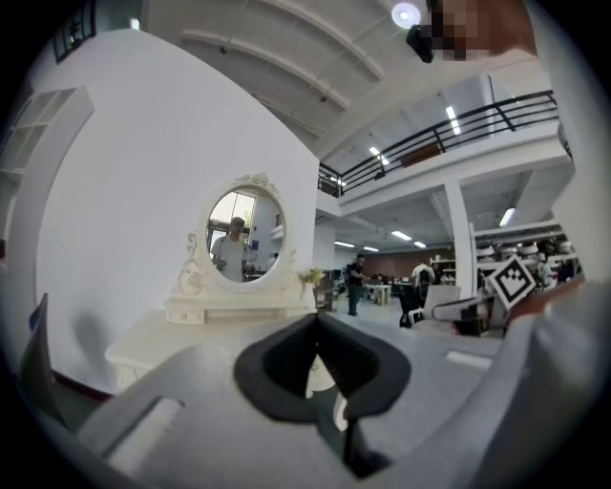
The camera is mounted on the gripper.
**Question:** Which of these two is further from the camera: point (244, 248), point (338, 175)? Reply in plain English.
**Answer:** Point (338, 175), by depth.

**Question:** What is the depth value of point (205, 270)? No need to be exact. Reply in plain English.
**Answer:** 0.6 meters from the camera.

**Question:** I want to know how far point (316, 185) is from the camera. No need to be exact. Reply in plain English.
**Answer:** Somewhere near 1.2 meters.

**Question:** Figure out whether point (397, 174) or point (345, 243) is nearer the camera. Reply in plain English.
**Answer:** Point (397, 174).

